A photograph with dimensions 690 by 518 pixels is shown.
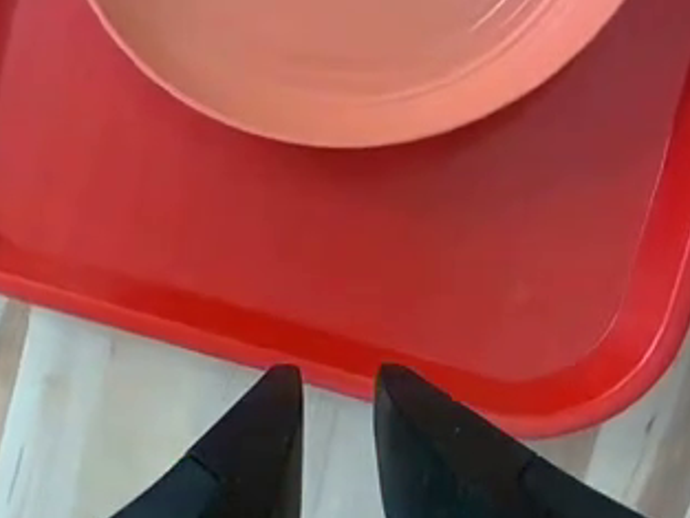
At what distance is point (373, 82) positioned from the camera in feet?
1.006

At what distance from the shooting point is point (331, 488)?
325 millimetres

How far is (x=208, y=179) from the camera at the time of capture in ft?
1.066

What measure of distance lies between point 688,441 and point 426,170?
0.531ft

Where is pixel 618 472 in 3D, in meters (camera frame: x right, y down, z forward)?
(0.118, 0.093, 0.319)

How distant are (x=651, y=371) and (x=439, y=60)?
0.500 feet

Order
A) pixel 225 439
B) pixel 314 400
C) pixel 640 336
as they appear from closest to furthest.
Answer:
pixel 225 439 < pixel 640 336 < pixel 314 400

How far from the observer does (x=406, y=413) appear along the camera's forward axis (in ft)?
0.288

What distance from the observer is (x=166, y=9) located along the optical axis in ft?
1.012

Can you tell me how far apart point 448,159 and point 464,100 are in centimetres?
3.6

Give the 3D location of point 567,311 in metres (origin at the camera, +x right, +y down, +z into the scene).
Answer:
(0.095, 0.023, 0.316)

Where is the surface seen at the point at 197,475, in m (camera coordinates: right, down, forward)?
(-0.014, 0.021, 0.068)

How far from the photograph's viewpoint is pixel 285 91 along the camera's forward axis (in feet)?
0.994

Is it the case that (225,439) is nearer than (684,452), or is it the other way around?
(225,439)

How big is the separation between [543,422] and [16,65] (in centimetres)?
28.8

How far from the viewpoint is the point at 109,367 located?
33.1cm

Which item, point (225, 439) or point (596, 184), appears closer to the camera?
point (225, 439)

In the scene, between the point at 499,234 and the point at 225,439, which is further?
the point at 499,234

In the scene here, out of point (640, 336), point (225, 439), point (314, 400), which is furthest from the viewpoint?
point (314, 400)

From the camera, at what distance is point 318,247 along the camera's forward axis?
32.3 cm

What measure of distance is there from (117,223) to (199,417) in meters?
0.099

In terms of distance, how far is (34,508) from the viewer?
335mm

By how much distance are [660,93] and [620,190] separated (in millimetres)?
43
